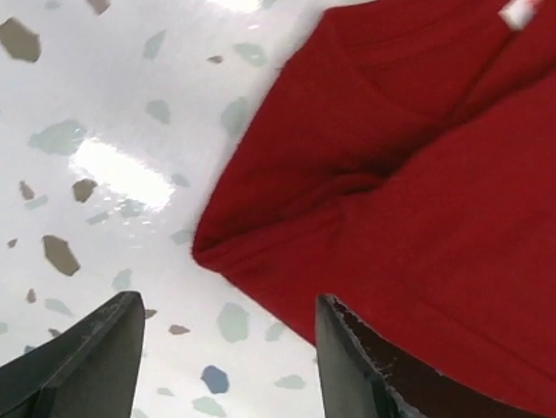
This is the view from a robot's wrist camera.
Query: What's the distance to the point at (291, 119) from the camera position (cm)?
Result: 21.9
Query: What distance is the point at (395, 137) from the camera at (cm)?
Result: 22.1
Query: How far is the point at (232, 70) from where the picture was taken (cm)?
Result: 21.4
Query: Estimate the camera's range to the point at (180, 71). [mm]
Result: 214
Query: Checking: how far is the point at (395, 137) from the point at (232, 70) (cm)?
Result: 7.2
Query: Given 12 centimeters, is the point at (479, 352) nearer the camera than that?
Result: No.
